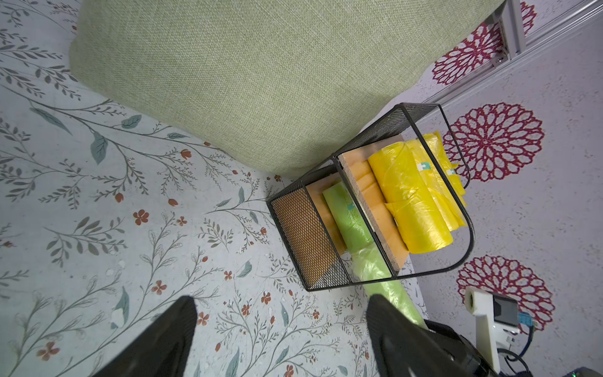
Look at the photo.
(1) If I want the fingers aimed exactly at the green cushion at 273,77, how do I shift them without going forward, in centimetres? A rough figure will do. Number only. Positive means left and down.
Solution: [1, -8]
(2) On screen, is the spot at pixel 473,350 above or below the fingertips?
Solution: below
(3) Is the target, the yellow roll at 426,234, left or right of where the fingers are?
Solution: right
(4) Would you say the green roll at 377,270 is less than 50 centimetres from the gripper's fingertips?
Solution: yes
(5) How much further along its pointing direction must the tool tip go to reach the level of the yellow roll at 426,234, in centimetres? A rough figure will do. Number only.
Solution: 14
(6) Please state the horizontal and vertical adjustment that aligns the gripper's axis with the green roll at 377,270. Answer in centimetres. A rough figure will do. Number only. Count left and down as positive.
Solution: [-12, 13]
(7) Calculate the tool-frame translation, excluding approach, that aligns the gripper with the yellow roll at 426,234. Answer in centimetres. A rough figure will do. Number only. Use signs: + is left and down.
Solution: [-17, 7]
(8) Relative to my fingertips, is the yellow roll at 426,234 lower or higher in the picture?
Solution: higher
